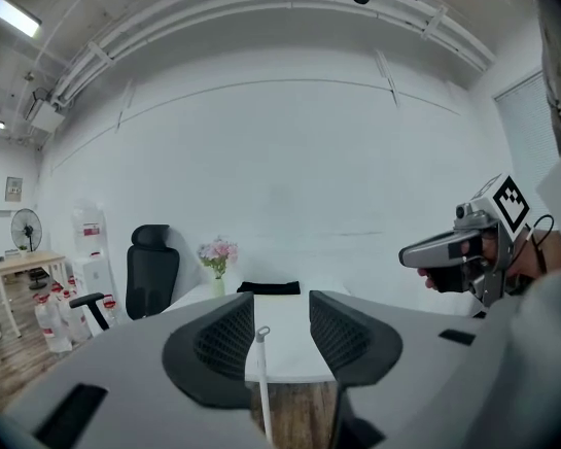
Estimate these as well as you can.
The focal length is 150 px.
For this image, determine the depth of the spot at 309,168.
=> It's about 89.8 cm away.
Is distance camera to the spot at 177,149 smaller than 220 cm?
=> yes
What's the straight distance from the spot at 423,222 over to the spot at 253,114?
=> It comes to 141.3 cm.
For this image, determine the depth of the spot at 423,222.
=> It's about 87.5 cm away.
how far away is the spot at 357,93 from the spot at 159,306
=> Roughly 201.3 cm.
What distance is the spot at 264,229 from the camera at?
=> 93.3 cm or so.
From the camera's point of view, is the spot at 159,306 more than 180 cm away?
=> no
